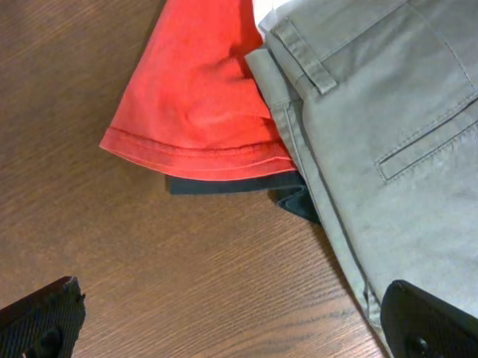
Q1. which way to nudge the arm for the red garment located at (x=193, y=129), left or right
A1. Left.

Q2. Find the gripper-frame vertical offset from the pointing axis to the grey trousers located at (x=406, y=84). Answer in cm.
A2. Up: 4.3 cm.

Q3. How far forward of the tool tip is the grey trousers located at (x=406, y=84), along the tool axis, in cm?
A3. Approx. 12.1 cm.

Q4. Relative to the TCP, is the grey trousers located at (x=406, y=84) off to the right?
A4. Yes.

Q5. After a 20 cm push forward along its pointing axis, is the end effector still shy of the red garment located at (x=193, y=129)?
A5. No.

